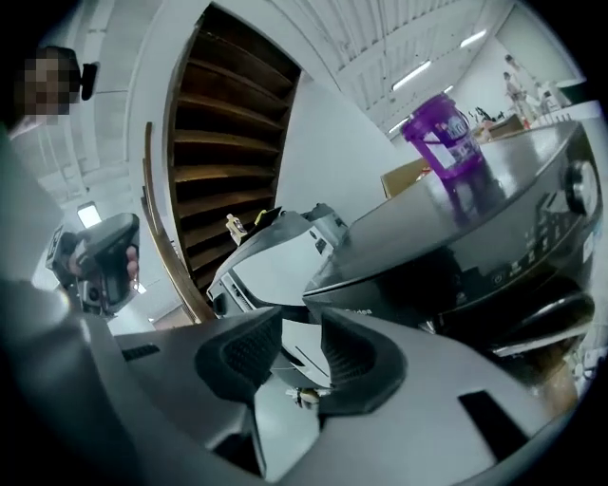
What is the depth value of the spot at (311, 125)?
Its depth is about 139 centimetres.
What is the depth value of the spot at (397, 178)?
Its depth is about 95 centimetres.
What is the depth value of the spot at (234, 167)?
Its depth is about 124 centimetres.
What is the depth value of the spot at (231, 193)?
Its depth is about 138 centimetres.
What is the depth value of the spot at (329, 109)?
Its depth is about 128 centimetres.
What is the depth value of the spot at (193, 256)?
Its depth is about 125 centimetres.
